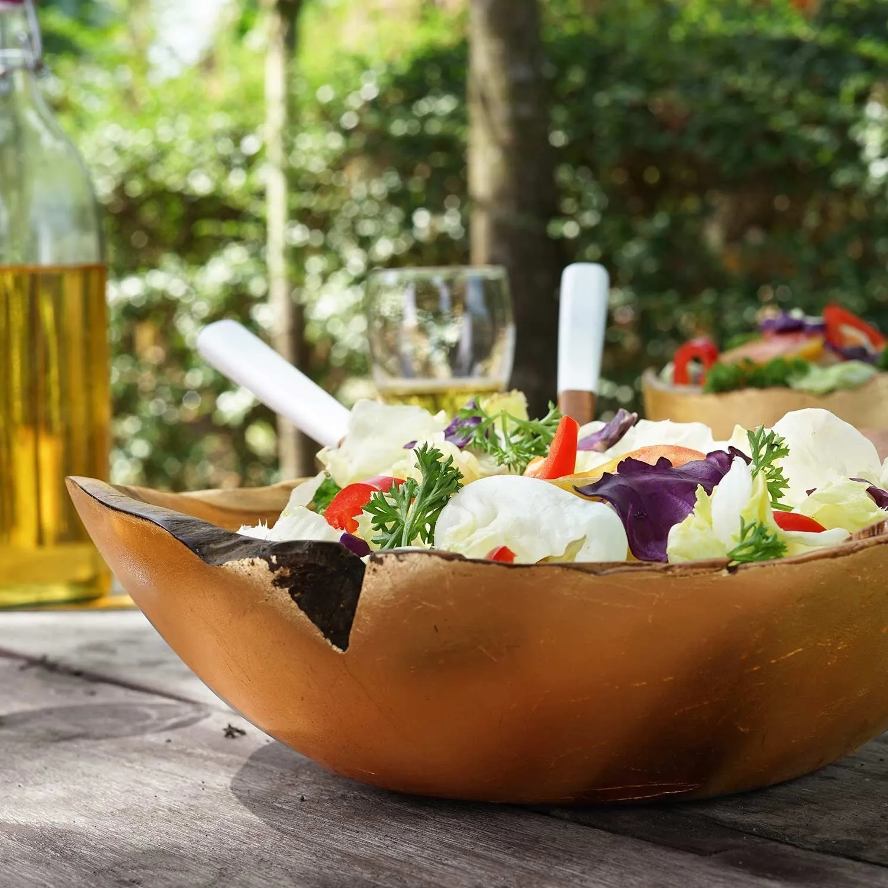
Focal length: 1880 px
**Measure the straight-line distance from the red bell pepper slice at pixel (355, 501) to the stemless wine glass at pixel (440, 334). [mm]**
402 millimetres.

**Could you tell me the width of the purple cabbage leaf at pixel (657, 496)? [mm]**
50 millimetres.

**Any idea how wide the stemless wine glass at pixel (440, 334) is? [mm]**
86 millimetres.

